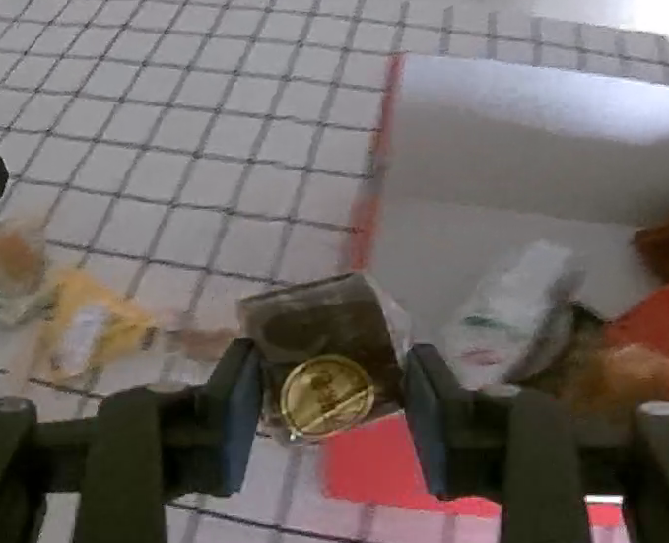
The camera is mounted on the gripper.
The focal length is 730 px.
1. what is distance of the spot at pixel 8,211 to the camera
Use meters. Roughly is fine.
0.45 meters
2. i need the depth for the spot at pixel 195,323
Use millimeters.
399 millimeters
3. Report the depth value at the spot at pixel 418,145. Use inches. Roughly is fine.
17 inches
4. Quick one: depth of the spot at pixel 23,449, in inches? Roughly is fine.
3 inches
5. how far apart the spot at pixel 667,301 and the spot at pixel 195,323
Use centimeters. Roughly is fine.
24 centimeters
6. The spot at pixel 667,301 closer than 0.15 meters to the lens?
no
